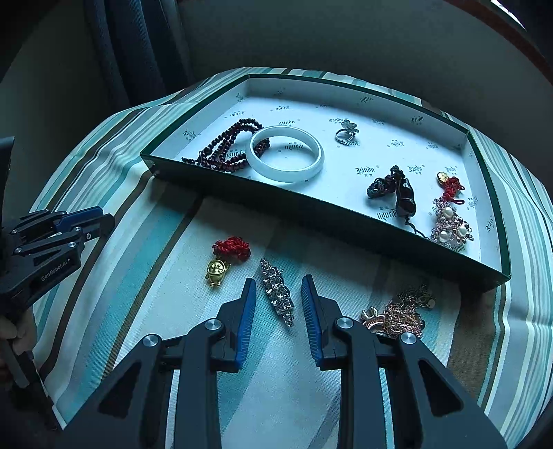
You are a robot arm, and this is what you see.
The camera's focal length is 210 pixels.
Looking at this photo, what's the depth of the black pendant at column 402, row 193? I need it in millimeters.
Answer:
140mm
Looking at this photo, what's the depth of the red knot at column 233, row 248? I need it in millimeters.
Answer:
132mm
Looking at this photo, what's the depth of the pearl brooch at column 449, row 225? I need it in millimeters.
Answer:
128mm
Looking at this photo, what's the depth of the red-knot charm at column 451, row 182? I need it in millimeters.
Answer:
153mm
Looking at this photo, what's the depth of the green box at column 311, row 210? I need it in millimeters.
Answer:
126mm
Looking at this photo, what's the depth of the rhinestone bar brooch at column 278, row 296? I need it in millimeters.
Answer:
119mm
